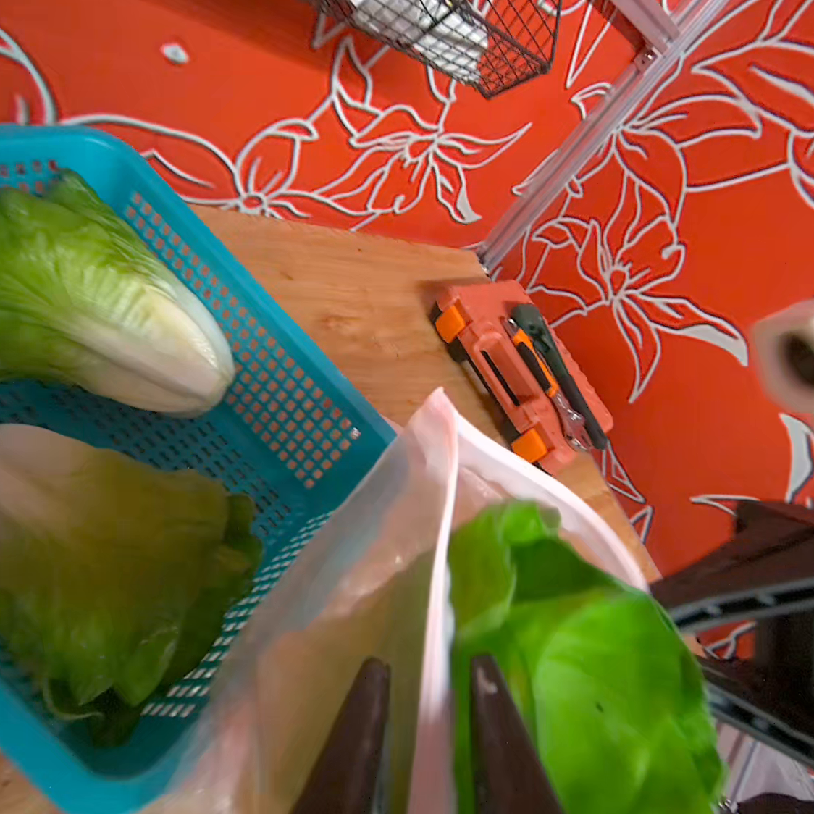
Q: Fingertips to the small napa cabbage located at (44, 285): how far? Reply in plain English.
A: Straight-line range from the fingertips to the small napa cabbage located at (44, 285): 0.353 meters.
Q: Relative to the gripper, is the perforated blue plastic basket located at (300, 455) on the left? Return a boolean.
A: True
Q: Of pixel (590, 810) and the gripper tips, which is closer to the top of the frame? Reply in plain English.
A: The gripper tips are closer to the top edge than pixel (590, 810).
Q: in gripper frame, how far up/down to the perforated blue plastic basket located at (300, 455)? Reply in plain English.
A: The gripper's vertical error to the perforated blue plastic basket located at (300, 455), expressed in its own frame, is 0.137 meters down.
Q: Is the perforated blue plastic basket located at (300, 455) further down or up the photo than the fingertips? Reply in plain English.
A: In the photo, the perforated blue plastic basket located at (300, 455) appears further up.
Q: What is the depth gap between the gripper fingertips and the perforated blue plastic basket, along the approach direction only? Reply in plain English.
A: The along-axis distance from the fingertips to the perforated blue plastic basket works out to 0.290 meters.
